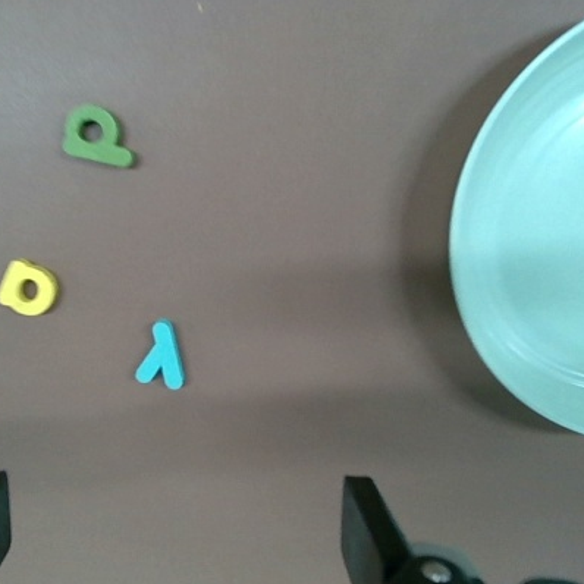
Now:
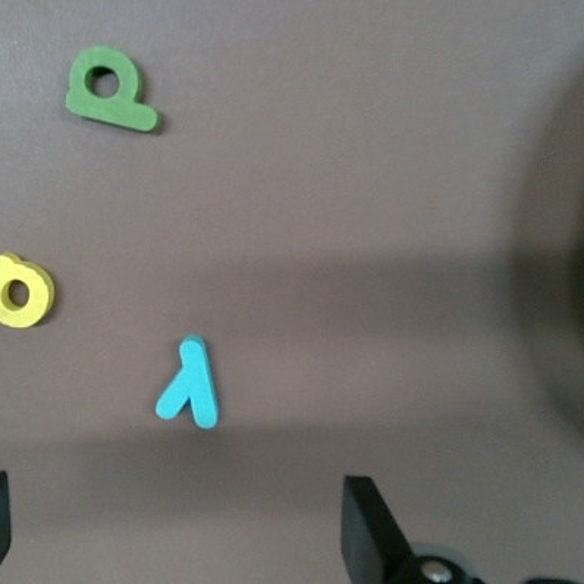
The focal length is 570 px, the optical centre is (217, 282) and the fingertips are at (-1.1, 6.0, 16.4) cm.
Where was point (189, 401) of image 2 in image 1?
[161, 369]
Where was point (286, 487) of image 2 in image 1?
[238, 436]
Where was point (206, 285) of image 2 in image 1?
[172, 281]
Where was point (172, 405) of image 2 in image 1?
[148, 372]
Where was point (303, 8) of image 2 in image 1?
[238, 72]
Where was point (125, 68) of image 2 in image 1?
[107, 120]
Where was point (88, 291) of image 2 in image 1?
[83, 287]
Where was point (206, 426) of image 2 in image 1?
[174, 388]
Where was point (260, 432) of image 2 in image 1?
[216, 393]
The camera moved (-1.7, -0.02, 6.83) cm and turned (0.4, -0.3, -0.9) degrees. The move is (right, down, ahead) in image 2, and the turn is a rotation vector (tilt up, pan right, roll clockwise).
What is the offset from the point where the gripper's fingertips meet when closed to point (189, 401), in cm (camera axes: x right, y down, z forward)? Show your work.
Same point in image 1: (161, 369)
Lens distortion: small
With the camera's turn undone = (161, 369) rotated by (-0.4, 0.3, 0.9) degrees = (163, 372)
Parallax in y = 372 - 401 = -29 px
Pixels from centre = 372 - 282 = 90 px
Depth = (focal length * move down - pixels from centre * move ahead) / parallax = (570 * (-0.02) - 90 * 6.83) / (-29) = (-11.4 - 614.7) / (-29) = -626.1 / (-29) = 21.6 cm
Right of the camera = (x - centre x) * depth / focal length = (189 - 217) * 21.6 / 570 = -1.1 cm
Down from the camera = (y - centre y) * depth / focal length = (401 - 282) * 21.6 / 570 = 4.5 cm
Offset = (right, down, depth) - fingertips = (-1.1, 4.5, 21.6) - (-1.1, 6.0, 16.4) = (0.0, -1.5, 5.2) cm
Between the fingers? no
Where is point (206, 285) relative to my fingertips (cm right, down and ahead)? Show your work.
Same point in image 1: (172, 281)
Lens distortion: small
With the camera's turn undone = (172, 281) rotated by (-0.4, 0.3, 0.9) degrees = (175, 284)
Parallax in x = 175 - 206 = -31 px
Pixels from centre = 175 - 217 = -42 px
Depth = (focal length * move right - pixels from centre * move ahead) / parallax = (570 * (-1.7) - (-42) * 6.83) / (-31) = (-969 - (-286.86)) / (-31) = -682.14 / (-31) = 22.0 cm
Right of the camera = (x - centre x) * depth / focal length = (206 - 217) * 22.0 / 570 = -0.4 cm
Down from the camera = (y - centre y) * depth / focal length = (285 - 282) * 22.0 / 570 = 0.1 cm
Offset = (right, down, depth) - fingertips = (-0.4, 0.1, 22.0) - (-1.1, 6.0, 16.4) = (0.7, -5.9, 5.6) cm
Between the fingers? no
